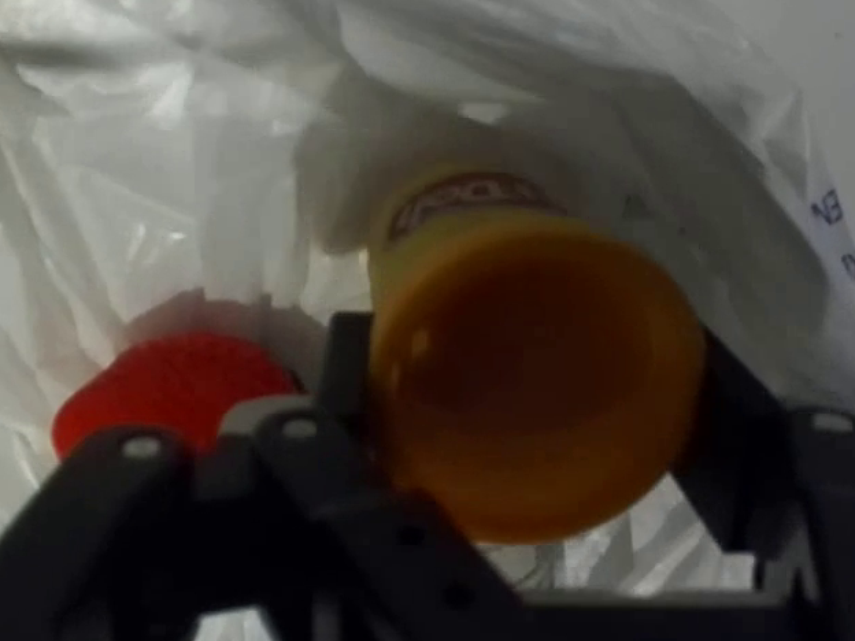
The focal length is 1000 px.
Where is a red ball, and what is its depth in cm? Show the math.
Pixel: (182, 375)
Opposite edges: (69, 398), (294, 387)
Size in the image = sqrt((294 - 69)^2 + (398 - 387)^2) = 225 px
Real size: about 4.2 cm
Depth = focal length * real size / size in the image = 1000 * 4.2 / 225 = 18.7 cm
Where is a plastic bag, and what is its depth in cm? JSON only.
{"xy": [13, 17], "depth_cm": 18.2}
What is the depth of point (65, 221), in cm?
19.6
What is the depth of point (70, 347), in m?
0.206
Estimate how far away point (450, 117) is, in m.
0.185
